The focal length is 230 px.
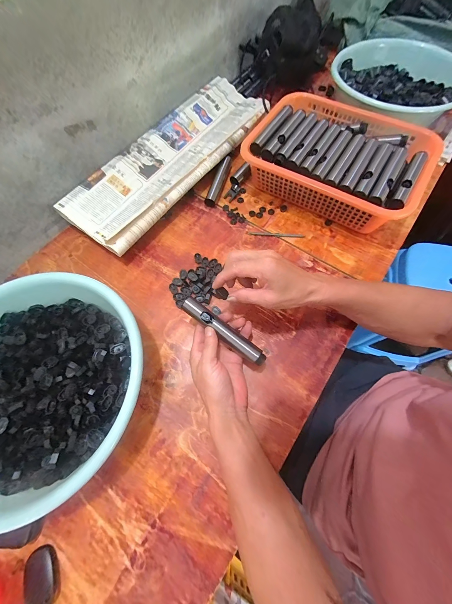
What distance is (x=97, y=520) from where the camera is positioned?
0.311 metres

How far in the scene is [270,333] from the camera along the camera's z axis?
1.342 feet

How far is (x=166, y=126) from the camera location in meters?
0.547

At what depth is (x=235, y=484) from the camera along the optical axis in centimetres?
28.0

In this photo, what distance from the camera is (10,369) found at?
1.108 ft

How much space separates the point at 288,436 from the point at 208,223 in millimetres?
428

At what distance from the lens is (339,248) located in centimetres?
47.8

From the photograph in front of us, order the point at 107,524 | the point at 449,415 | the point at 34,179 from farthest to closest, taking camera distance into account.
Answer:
the point at 34,179 > the point at 107,524 > the point at 449,415

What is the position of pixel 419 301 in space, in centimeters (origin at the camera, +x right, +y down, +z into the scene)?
(27.8, -0.1, 33.3)

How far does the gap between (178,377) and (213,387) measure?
100mm

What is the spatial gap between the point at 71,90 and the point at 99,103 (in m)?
0.051

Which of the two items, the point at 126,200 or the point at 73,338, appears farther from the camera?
the point at 126,200

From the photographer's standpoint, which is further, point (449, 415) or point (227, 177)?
point (227, 177)

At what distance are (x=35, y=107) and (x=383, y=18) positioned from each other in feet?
2.933

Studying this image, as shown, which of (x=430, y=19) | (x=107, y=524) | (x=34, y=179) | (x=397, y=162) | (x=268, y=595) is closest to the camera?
(x=268, y=595)

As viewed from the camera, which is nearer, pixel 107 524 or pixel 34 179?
pixel 107 524

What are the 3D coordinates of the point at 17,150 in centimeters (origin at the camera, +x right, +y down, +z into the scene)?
(-34.0, -24.6, 37.7)

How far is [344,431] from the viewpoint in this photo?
0.407 metres

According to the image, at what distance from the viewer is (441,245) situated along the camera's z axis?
0.705 meters

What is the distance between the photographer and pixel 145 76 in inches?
18.72

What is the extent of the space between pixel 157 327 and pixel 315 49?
872mm

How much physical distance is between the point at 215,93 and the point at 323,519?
3.066ft

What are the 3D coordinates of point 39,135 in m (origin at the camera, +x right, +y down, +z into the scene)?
(-0.314, -0.280, 0.390)
